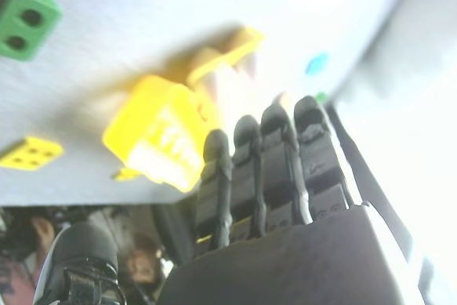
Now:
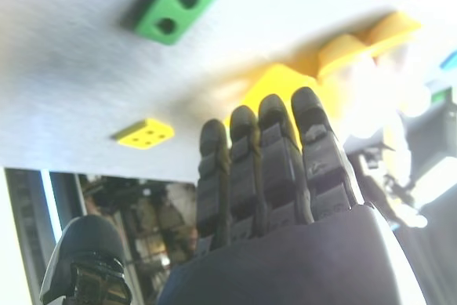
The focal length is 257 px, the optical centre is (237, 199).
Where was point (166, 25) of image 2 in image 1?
[16, 42]
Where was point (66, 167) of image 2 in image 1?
out of view
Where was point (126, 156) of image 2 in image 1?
[14, 181]
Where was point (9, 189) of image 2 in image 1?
out of view
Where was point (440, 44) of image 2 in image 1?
[298, 53]
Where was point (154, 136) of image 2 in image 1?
[40, 154]
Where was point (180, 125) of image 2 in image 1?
[68, 141]
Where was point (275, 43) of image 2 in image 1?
[141, 56]
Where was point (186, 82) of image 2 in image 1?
[60, 96]
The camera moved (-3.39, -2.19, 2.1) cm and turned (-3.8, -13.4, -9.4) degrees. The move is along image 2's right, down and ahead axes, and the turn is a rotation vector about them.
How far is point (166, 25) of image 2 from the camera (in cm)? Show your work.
In image 1: (16, 42)
Lens distortion: too large to triangulate
Depth ≈ 13.3 cm
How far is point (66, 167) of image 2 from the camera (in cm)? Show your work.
In image 1: out of view, so can't triangulate
Depth ≈ 26.0 cm
